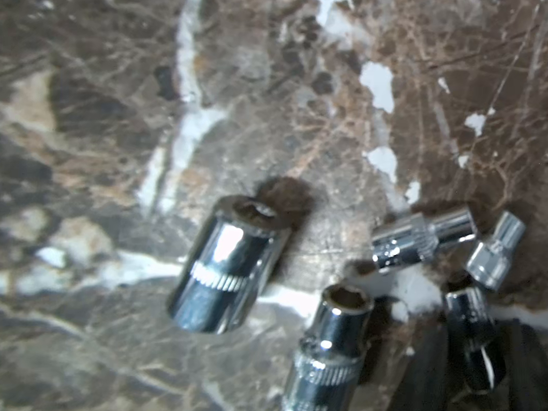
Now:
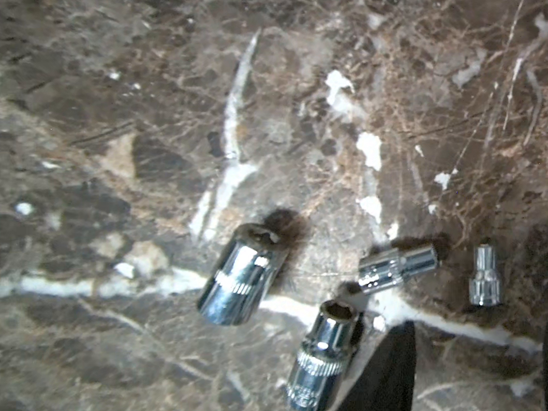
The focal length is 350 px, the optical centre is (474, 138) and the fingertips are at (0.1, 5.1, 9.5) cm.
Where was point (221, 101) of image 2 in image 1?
[170, 23]
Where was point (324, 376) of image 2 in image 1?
[332, 385]
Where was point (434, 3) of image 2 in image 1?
out of view
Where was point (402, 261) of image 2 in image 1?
[429, 231]
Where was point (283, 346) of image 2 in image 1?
[275, 345]
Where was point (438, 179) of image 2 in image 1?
[469, 123]
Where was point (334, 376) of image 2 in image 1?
[344, 384]
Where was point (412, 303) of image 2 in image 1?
[441, 283]
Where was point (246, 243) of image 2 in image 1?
[231, 221]
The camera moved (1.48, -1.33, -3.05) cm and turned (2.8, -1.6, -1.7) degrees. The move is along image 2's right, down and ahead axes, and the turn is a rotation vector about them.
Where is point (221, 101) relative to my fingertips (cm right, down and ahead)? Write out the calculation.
In image 1: (170, 23)
Lens distortion: small
With the camera's turn undone = (170, 23) rotated by (-2.8, 1.6, 1.7) degrees = (194, 36)
Disparity in y = 36 - 101 = -65 px
Pixels from centre = 36 - 138 = -102 px
Depth = (focal length * move down - pixels from centre * move ahead) / disparity = (350 * (-1.33) - (-102) * (-3.05)) / (-65) = (-465.5 - 311.1) / (-65) = -776.6 / (-65) = 11.9 cm
Right of the camera = (x - centre x) * depth / focal length = (221 - 474) * 11.9 / 350 = -8.6 cm
Down from the camera = (y - centre y) * depth / focal length = (101 - 138) * 11.9 / 350 = -1.3 cm
From the fingertips = (right, down, depth) - fingertips = (-8.6, -1.3, 11.9) - (0.1, 5.1, 9.5) = (-8.7, -6.4, 2.4) cm
Between the fingers? no
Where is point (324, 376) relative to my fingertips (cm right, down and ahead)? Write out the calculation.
In image 1: (332, 385)
Lens distortion: small, but non-square pixels can throw off triangulation
Depth by eye: about 11.1 cm
Right of the camera: about -4.8 cm
Down from the camera: about 7.0 cm
From the fingertips = (right, down, depth) - fingertips = (-4.8, 7.0, 11.1) - (0.1, 5.1, 9.5) = (-4.9, 1.9, 1.6) cm
Between the fingers? no
